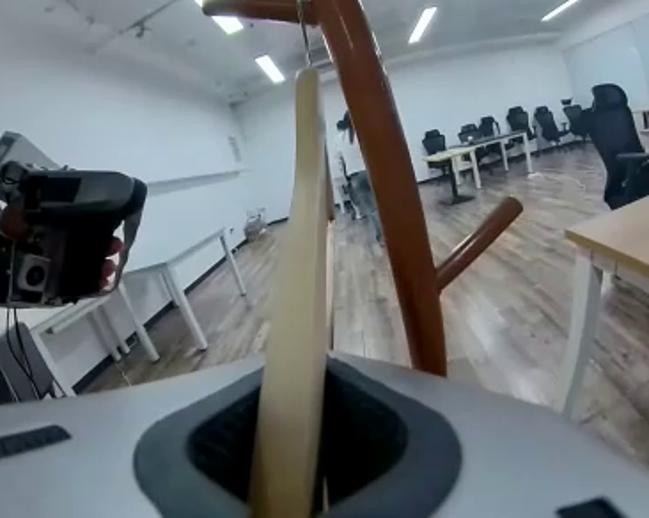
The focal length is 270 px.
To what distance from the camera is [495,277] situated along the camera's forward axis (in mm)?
1688

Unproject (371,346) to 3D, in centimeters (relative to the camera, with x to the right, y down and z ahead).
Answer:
(26.4, 49.7, 150.1)

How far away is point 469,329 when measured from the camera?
1.362m

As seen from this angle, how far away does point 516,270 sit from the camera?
5.445 feet

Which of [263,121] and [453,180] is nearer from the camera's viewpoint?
[453,180]

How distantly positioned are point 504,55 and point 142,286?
25.424 feet

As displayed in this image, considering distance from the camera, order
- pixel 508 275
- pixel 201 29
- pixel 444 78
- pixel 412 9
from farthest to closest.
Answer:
pixel 444 78 > pixel 412 9 > pixel 201 29 > pixel 508 275

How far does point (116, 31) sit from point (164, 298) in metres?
2.919

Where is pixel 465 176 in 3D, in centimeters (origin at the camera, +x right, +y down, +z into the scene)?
(278.6, -154.2, 476.9)

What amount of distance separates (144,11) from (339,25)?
318.6cm

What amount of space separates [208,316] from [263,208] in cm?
356.6

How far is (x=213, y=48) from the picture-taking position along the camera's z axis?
2.960m

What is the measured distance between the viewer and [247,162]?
17.412ft

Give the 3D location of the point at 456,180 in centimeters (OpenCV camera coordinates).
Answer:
(195.5, -110.9, 361.1)

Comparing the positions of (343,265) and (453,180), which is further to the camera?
(453,180)

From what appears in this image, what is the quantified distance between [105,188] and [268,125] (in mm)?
5676

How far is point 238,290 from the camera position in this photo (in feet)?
9.468

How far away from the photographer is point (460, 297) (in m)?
1.646

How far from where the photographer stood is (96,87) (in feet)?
5.814

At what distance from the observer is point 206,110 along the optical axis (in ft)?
13.035

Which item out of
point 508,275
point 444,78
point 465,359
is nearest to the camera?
point 465,359

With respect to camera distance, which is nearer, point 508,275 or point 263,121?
point 508,275

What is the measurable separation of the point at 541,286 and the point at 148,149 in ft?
12.607
